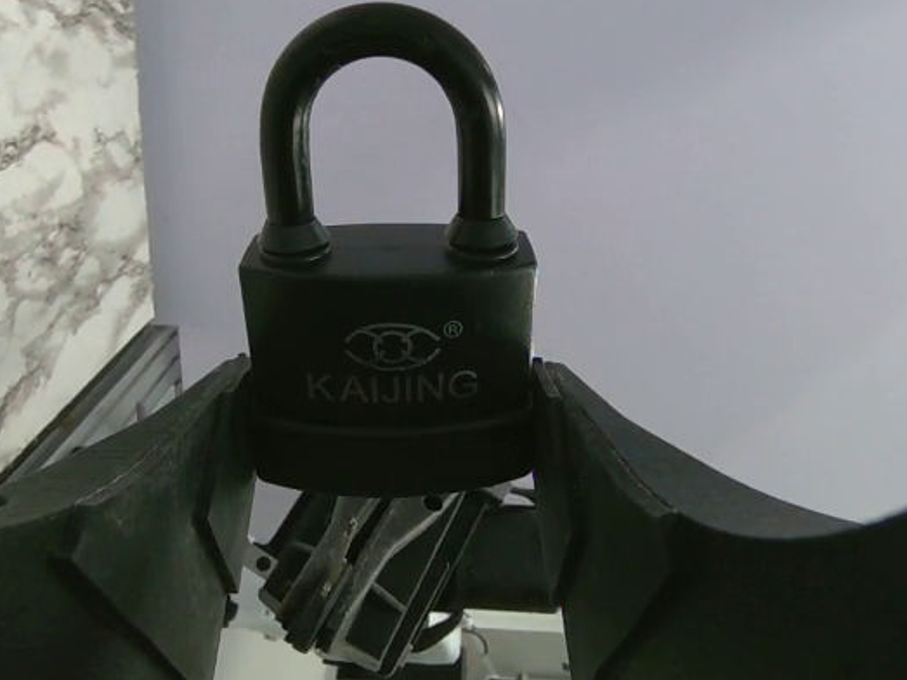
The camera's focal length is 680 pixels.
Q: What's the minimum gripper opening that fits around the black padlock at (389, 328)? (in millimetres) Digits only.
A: 52
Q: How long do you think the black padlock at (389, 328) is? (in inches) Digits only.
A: 3.4
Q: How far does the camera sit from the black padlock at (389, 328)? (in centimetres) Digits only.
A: 11.8
